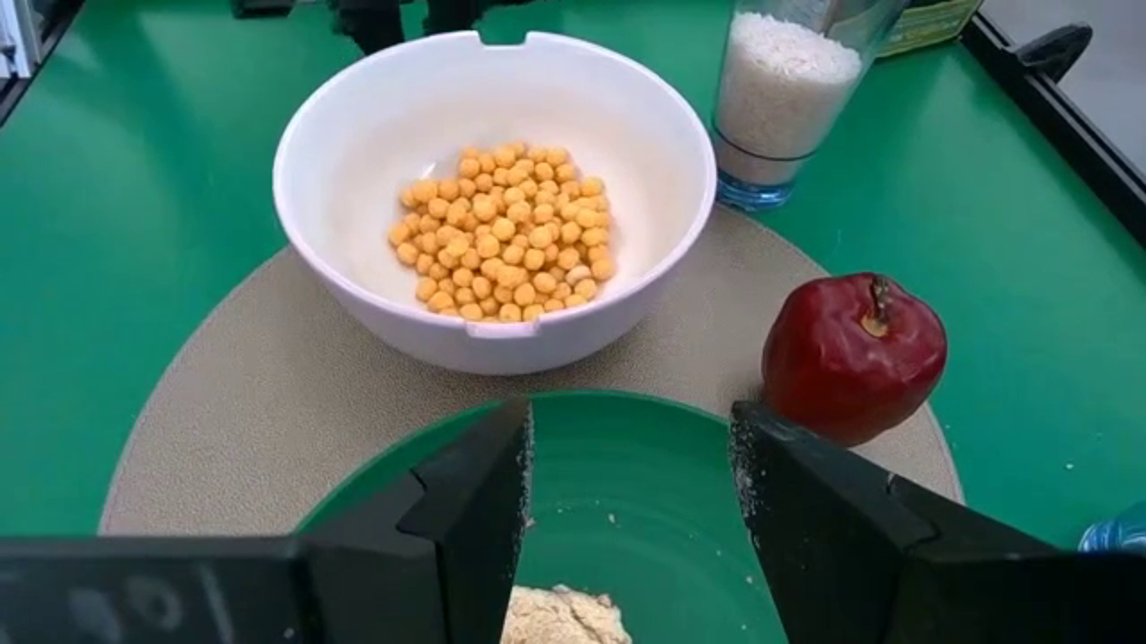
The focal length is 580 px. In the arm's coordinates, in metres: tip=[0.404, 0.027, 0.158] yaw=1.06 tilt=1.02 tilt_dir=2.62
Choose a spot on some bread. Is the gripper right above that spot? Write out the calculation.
Bread: at (564, 616)
Spot straight below the gripper: (599, 592)
Offset right in the image ≈ -0.013 m
Offset up in the image ≈ -0.008 m
Image right, in the arm's axes = (cos(yaw), sin(yaw)) = (cos(1.06), sin(1.06)) = (0.489, 0.872)
Image up, in the arm's axes = (-sin(yaw), cos(yaw)) = (-0.872, 0.489)
Move = offset right × image right + offset up × image up = -0.013 × (0.489, 0.872) + (-0.008) × (-0.872, 0.489) = (0.001, -0.015) m
Target = tip + move = (0.404, 0.027) + (0.001, -0.015) = (0.405, 0.012) m
Length of the move = √(0.001² + (-0.015)²) = 0.015 m
Lined up (within 0.02 m)? 0.015 < 0.02, so yes
